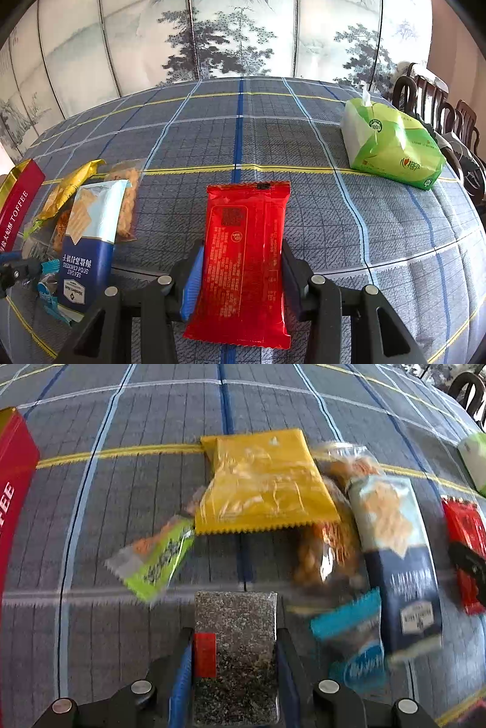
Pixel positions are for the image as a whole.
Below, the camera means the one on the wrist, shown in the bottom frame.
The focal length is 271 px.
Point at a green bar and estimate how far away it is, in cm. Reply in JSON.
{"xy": [158, 560], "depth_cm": 12.7}
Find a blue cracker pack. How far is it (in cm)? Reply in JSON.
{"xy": [397, 563], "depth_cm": 13.4}
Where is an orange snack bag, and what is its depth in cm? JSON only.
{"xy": [329, 549], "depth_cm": 13.8}
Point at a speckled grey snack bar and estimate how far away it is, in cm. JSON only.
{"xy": [235, 655], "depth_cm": 10.5}
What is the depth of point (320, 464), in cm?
18.7
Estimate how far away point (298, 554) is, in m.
0.148
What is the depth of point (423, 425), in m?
0.280
